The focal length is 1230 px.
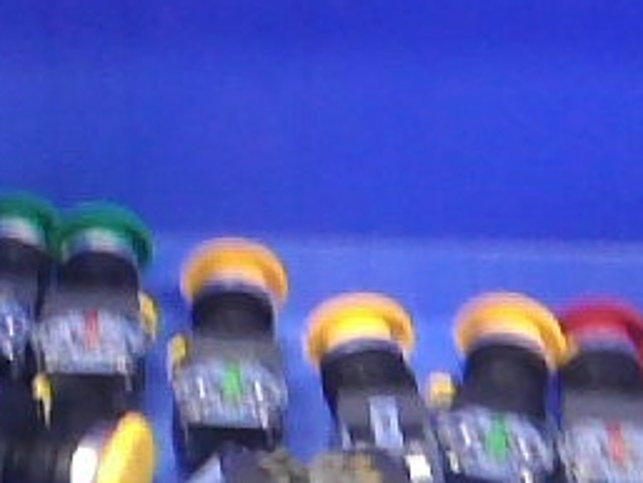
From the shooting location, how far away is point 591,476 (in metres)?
0.377

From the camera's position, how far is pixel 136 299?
1.384 feet

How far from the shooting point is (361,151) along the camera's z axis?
1.529ft

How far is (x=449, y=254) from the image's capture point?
0.493 meters

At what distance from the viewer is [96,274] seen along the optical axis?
16.91 inches

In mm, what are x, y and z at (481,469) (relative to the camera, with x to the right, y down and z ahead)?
(49, 70, 377)

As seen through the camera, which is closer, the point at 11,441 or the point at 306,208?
the point at 11,441

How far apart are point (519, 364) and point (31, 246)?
17.5 centimetres

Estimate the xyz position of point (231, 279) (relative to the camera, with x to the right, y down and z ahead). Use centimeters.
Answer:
(-3.1, 1.3, 42.9)

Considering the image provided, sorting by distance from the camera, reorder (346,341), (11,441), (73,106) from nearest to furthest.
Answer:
1. (11,441)
2. (346,341)
3. (73,106)

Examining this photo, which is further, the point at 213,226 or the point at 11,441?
the point at 213,226

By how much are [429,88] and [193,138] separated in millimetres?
89

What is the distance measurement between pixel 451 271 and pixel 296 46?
0.111 m

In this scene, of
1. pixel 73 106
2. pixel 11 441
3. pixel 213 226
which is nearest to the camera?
pixel 11 441

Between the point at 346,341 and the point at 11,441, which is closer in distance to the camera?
the point at 11,441

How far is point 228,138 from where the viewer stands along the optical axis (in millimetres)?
461

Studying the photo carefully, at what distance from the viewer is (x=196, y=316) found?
0.423 m

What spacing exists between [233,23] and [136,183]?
0.078m

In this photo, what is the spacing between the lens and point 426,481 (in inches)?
14.55

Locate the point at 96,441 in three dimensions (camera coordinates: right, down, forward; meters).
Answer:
(-0.068, 0.060, 0.368)

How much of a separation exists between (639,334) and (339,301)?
0.112m

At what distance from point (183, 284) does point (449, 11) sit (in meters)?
0.134

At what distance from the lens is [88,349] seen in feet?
1.313
